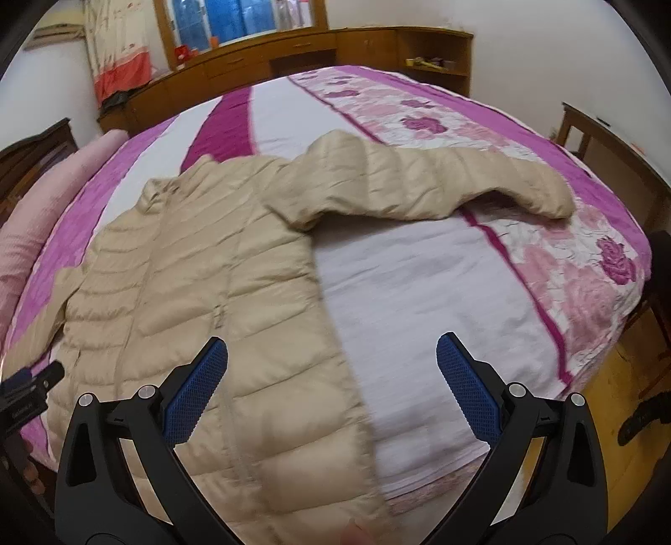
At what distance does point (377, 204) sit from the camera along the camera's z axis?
255 mm

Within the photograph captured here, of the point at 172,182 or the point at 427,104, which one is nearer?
the point at 172,182

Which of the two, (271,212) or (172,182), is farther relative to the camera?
(172,182)

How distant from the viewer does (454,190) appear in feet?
0.863

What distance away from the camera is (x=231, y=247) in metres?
0.262

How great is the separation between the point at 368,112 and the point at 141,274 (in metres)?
0.549

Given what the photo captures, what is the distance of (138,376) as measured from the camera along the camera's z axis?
16.6cm

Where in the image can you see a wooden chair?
[607,138]

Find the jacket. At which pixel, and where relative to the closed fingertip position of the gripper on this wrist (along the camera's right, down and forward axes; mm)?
(201, 293), offset (-127, -12, 95)

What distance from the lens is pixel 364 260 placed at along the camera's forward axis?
0.817 ft

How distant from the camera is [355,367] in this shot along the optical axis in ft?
0.597

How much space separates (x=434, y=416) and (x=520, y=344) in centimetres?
9.4

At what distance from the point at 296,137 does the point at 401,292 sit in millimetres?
392

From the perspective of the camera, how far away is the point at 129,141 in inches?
42.19

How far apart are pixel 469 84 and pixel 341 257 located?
6.617 ft

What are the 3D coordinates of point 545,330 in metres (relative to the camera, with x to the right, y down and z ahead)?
(0.190, 0.056, 0.163)

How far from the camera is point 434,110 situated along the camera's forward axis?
490 mm

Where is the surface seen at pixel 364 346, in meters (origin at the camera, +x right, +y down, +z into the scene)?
(0.026, 0.062, 0.193)

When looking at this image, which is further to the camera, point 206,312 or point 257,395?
point 206,312
